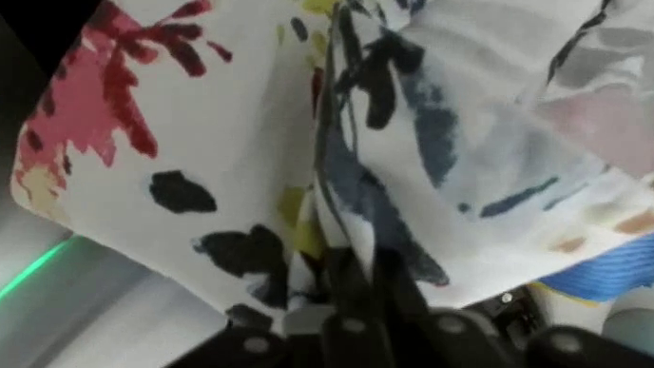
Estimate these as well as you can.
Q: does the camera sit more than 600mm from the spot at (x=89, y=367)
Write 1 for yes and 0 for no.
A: 0
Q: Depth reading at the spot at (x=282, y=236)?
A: approx. 180mm
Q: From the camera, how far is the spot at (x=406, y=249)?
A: approx. 167mm
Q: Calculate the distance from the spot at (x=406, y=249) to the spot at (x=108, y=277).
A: approx. 305mm
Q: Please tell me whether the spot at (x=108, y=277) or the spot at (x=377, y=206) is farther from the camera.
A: the spot at (x=108, y=277)
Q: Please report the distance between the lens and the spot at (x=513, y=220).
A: approx. 166mm
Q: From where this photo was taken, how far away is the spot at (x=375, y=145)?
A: approx. 163mm
